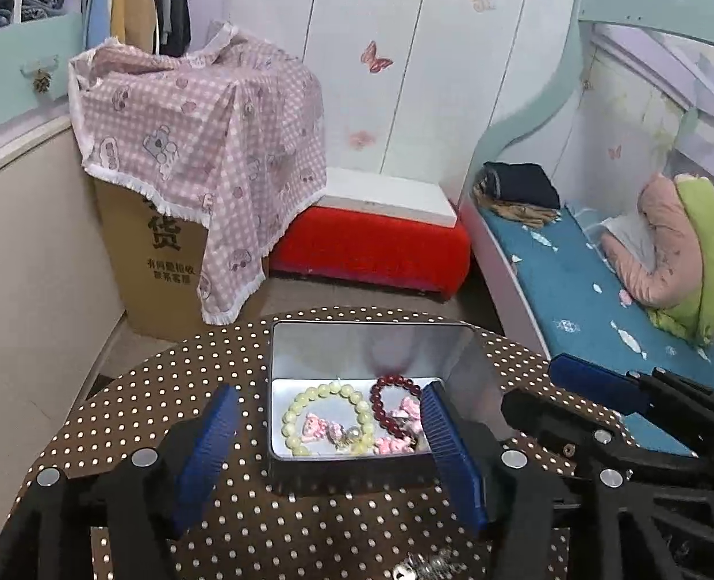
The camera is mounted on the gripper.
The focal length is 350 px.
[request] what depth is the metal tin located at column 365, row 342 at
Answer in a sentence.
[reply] Seen from the camera, the metal tin located at column 365, row 342 lies at a depth of 0.25 m.
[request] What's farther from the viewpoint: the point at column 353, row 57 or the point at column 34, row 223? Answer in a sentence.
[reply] Comparing the point at column 353, row 57 with the point at column 34, row 223, the object at greater depth is the point at column 353, row 57.
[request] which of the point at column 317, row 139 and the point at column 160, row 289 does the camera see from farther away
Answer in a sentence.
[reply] Between the point at column 317, row 139 and the point at column 160, row 289, the greater distance from the camera belongs to the point at column 317, row 139.
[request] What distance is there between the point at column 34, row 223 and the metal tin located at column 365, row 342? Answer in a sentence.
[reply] As the crow flies, the point at column 34, row 223 to the metal tin located at column 365, row 342 is 0.80 m.
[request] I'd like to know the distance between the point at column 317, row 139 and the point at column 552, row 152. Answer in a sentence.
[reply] The segment joining the point at column 317, row 139 and the point at column 552, row 152 has a length of 1.06 m.
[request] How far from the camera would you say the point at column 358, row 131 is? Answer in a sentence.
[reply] Seen from the camera, the point at column 358, row 131 lies at a depth of 1.39 m.
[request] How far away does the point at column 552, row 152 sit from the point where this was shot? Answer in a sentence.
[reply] From the viewpoint of this photo, the point at column 552, row 152 is 1.38 m away.
